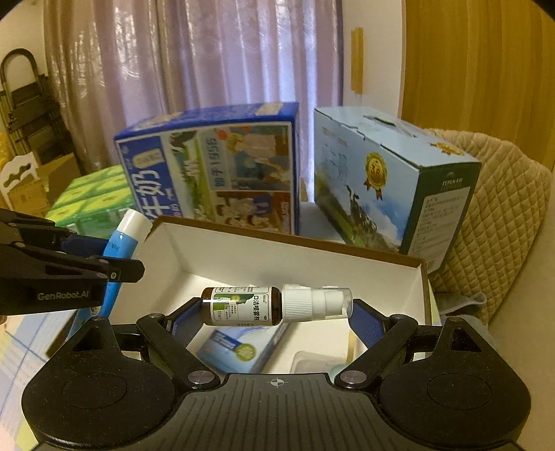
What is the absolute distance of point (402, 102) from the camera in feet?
1.234

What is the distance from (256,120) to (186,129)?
95 millimetres

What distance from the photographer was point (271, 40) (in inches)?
36.15

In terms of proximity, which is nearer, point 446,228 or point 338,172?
point 446,228

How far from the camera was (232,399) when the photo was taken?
49mm

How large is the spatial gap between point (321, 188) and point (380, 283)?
0.257 metres

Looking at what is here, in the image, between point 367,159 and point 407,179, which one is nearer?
point 407,179

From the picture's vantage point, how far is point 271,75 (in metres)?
1.039

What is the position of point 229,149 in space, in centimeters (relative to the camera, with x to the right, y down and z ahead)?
(-6.1, -11.8, 32.2)

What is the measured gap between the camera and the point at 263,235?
0.298 m

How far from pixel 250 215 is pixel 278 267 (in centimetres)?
10.8

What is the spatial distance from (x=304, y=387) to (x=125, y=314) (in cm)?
31.6

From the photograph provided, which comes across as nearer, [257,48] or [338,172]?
[338,172]

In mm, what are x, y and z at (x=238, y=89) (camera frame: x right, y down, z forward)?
(-189, -740, 1117)

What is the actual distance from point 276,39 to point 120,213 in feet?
3.345

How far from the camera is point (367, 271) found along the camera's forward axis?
10.93 inches

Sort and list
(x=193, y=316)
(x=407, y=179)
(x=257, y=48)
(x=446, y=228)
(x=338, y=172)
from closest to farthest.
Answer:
(x=193, y=316) → (x=407, y=179) → (x=446, y=228) → (x=338, y=172) → (x=257, y=48)

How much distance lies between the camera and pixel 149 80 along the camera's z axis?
1.079 meters

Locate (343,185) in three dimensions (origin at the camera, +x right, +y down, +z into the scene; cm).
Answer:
(10.5, -8.6, 39.3)

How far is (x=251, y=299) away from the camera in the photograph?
0.129 metres

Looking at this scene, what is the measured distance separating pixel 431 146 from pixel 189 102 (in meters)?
1.256

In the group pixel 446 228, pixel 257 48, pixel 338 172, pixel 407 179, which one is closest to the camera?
pixel 407 179

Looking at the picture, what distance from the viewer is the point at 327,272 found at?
299 mm
